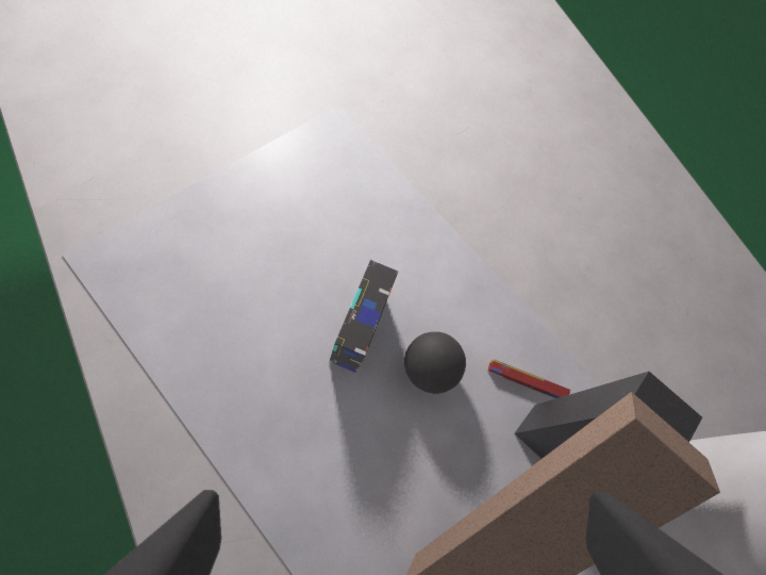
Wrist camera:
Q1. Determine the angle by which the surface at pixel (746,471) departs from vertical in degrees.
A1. 0

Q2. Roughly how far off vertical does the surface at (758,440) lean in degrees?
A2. 1

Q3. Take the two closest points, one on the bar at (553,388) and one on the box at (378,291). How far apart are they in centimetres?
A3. 12.4

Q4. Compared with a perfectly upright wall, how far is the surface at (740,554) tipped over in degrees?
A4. 1

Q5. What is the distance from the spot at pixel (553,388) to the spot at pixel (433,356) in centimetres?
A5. 14.5

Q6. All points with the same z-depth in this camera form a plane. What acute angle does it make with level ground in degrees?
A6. 24

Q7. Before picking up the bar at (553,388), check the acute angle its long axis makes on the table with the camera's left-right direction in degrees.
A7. 19

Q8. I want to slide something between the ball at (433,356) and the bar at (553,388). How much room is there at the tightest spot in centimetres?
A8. 3.7

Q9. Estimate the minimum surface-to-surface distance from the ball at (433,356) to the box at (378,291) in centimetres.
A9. 3.6

